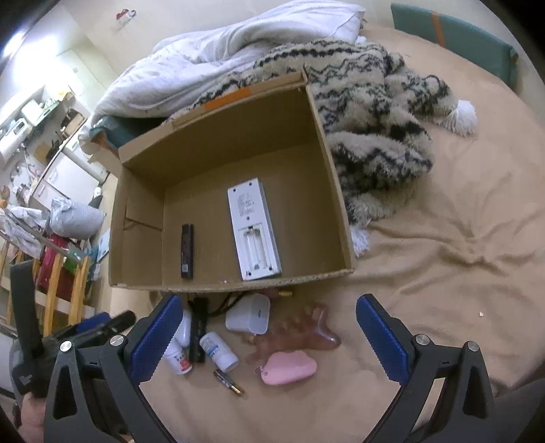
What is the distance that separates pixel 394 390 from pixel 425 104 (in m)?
0.415

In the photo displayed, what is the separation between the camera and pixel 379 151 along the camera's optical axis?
19.8cm

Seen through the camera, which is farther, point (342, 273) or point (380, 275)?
point (380, 275)

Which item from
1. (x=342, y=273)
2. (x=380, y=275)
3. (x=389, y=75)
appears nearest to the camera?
(x=342, y=273)

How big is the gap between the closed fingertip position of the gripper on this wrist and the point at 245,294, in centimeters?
9.7

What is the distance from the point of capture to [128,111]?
422 mm

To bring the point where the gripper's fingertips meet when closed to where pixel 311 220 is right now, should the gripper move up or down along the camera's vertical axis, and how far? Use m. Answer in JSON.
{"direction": "up", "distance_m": 0.056}

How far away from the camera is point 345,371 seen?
0.549 ft

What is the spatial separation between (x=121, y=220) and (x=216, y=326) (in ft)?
0.650

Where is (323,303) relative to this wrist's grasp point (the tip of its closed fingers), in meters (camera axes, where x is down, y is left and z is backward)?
(0.034, -0.054, -0.080)

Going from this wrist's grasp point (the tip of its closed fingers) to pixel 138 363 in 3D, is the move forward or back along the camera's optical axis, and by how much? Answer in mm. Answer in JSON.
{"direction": "back", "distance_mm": 73}

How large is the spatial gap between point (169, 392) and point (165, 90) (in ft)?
2.226

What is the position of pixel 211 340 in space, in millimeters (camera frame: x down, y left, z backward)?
(118, 68, -210)

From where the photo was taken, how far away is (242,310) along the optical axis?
0.207 m

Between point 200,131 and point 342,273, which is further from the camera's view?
point 200,131

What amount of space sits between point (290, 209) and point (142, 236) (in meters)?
0.226

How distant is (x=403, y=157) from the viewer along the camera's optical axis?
18.6 cm

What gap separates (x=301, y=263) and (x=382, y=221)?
4.28 inches

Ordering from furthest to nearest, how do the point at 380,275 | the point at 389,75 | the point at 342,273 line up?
1. the point at 389,75
2. the point at 380,275
3. the point at 342,273

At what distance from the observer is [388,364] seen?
65mm

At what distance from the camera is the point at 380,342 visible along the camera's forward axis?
0.074 metres

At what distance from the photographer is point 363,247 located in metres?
0.217

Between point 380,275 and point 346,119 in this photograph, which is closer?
point 380,275

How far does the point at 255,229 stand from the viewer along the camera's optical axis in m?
0.247

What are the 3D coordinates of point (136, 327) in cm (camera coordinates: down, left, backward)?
(4.0, 5.9, -7.2)

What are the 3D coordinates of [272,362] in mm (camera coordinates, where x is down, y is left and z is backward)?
(127, -1, -184)

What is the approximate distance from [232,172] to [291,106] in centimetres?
13.7
